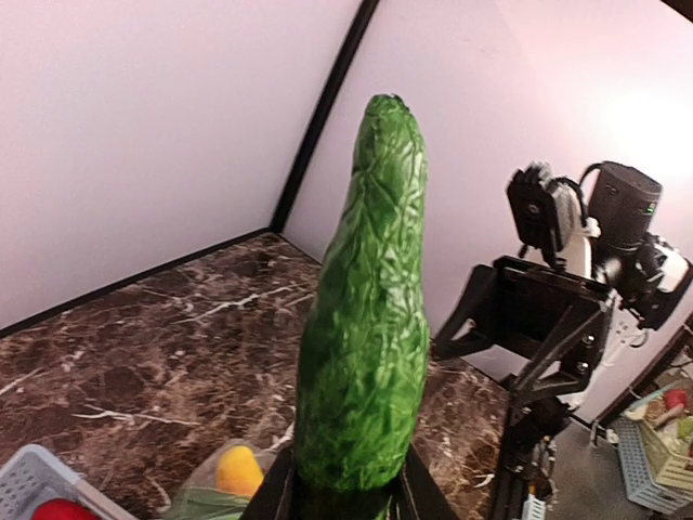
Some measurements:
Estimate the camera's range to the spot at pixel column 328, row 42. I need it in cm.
73.3 cm from the camera.
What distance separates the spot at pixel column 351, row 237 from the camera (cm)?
Roughly 7.2 cm.
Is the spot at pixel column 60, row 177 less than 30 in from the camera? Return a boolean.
true
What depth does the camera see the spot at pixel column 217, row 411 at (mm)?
463 mm or so.
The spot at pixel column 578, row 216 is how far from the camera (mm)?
The spot at pixel column 578, row 216 sits about 199 mm away.
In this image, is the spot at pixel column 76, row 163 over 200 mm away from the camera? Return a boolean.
true
